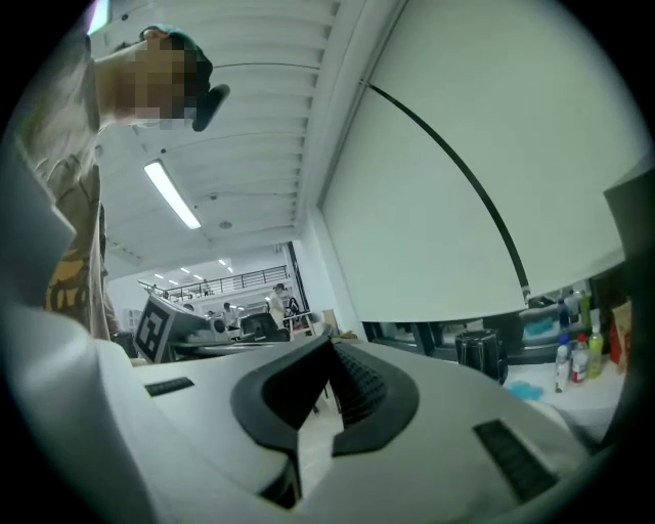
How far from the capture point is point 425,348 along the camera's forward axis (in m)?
1.005

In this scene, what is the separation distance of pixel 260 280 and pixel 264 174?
3.549 m

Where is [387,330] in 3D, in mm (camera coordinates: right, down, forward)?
(779, 930, 1898)

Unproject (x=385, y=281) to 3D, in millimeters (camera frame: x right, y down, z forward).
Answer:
(484, 184, 1281)

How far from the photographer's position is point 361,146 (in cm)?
114.3

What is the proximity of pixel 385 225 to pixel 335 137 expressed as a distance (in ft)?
3.544

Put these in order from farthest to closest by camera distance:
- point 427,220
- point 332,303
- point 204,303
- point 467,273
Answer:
point 204,303, point 332,303, point 427,220, point 467,273

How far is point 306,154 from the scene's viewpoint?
5.409 feet

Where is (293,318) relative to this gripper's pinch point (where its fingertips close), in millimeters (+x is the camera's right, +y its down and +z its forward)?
(-716, 1122, 2863)

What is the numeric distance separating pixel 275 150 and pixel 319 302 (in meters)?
2.494

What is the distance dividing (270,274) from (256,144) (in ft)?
12.698

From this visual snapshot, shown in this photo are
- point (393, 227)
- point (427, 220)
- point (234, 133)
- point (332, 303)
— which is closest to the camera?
point (427, 220)

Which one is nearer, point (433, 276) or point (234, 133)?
point (433, 276)

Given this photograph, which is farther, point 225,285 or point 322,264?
point 225,285

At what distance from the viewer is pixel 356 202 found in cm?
143.2

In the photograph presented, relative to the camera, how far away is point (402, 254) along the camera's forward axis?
1.035 metres

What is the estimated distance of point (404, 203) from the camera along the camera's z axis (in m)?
0.916

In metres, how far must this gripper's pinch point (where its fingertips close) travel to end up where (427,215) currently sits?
0.943

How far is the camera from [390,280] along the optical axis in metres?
1.213

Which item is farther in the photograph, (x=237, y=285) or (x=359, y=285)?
(x=237, y=285)

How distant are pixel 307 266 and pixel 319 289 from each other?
27.57 inches

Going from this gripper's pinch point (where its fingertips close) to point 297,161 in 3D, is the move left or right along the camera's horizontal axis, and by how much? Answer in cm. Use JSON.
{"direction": "left", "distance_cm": 41.5}

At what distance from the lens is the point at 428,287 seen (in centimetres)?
87.4

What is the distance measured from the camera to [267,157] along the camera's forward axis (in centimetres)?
162.0

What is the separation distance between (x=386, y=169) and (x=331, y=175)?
0.974 m

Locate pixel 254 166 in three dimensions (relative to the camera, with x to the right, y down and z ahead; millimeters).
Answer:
(-947, -1196, 1674)

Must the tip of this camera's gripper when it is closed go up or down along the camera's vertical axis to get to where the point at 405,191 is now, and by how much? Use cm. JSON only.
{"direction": "up", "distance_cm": 49.3}
